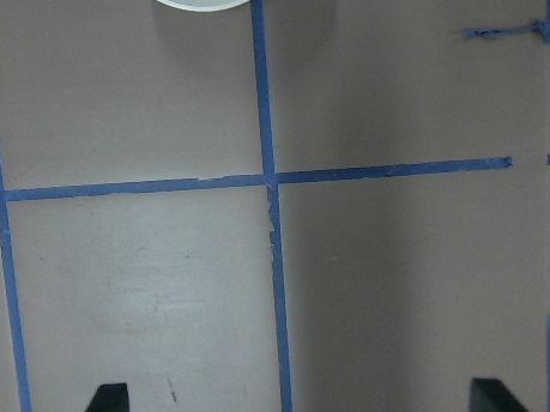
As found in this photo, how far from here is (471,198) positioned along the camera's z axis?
488 mm

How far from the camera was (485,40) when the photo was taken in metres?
0.469

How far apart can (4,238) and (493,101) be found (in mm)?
441

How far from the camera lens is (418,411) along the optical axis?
20.39 inches

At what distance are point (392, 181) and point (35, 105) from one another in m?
0.315

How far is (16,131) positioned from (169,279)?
18.6 cm

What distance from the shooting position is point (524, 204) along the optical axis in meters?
0.490

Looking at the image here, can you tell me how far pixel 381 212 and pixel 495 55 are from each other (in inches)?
6.36

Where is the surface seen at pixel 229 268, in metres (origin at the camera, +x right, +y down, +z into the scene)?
(-0.041, 0.056, 0.495)

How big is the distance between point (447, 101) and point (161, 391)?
362 mm

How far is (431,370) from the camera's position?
51.2cm

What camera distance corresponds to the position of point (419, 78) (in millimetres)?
472

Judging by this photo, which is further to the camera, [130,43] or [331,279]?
[331,279]

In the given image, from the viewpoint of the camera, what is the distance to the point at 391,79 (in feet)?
1.549

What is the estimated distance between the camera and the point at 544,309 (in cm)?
50.5

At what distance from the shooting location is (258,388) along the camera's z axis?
512mm

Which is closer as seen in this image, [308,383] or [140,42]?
[140,42]

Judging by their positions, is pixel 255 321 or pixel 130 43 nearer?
pixel 130 43

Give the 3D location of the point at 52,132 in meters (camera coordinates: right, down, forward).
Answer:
(-0.193, -0.064, 0.474)

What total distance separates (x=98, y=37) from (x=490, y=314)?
0.419 meters

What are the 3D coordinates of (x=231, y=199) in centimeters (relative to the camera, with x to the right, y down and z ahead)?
(-3.8, -0.6, 48.5)
